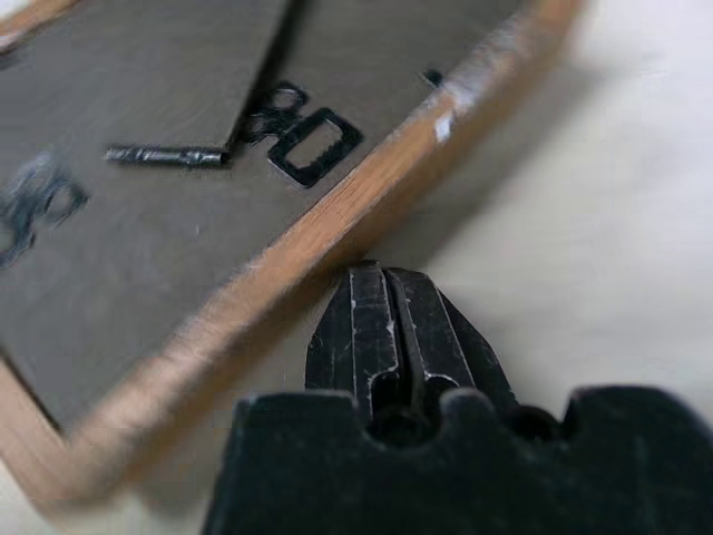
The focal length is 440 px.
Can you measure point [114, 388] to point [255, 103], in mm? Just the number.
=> 81
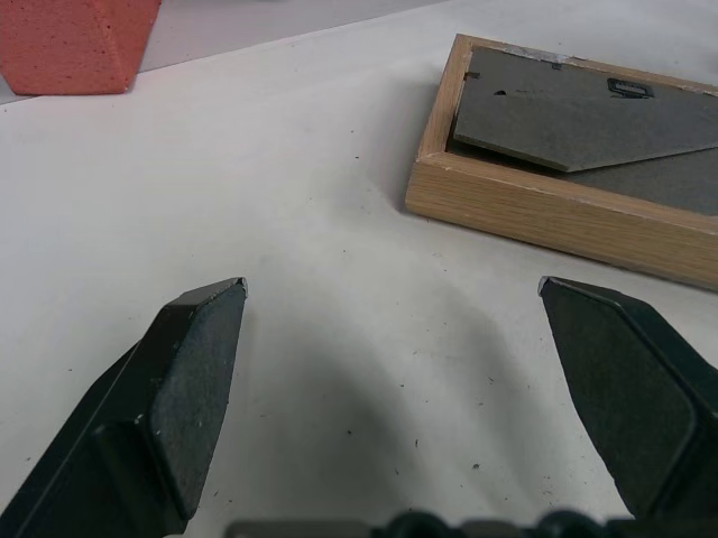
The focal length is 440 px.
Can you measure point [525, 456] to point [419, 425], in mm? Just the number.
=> 27
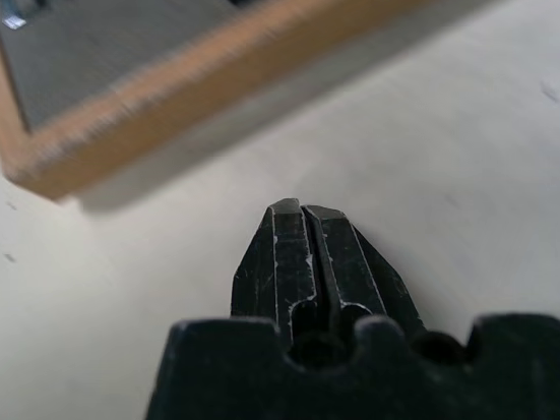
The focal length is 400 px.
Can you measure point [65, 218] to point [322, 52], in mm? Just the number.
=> 97
